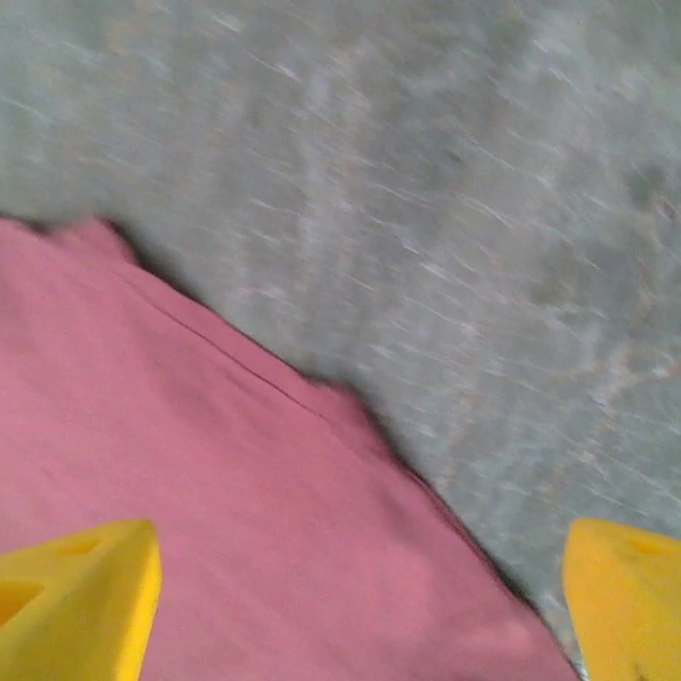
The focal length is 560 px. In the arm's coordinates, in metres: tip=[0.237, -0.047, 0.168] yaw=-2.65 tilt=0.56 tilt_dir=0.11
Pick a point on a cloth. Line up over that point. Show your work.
Cloth: pixel (108, 400)
Spot straight below the gripper: (554, 338)
Error right in the image ≈ -0.280 m
Error up in the image ≈ -0.078 m
Image right, in the arm's axes = (cos(yaw), sin(yaw)) = (cos(-2.65), sin(-2.65)) = (-0.882, -0.472)
Image up, in the arm's axes = (-sin(yaw), cos(yaw)) = (0.472, -0.882)
Move = error right · image right + error up · image up = -0.280 · (-0.882, -0.472) + (-0.078) · (0.472, -0.882) = (0.210, 0.201) m
Target = tip + move = (0.237, -0.047) + (0.210, 0.201) = (0.447, 0.154) m
Distance to move = √(0.210² + 0.201²) = 0.291 m
Lined up before moving (within 0.02 m)? 0.291 ≥ 0.02, so no
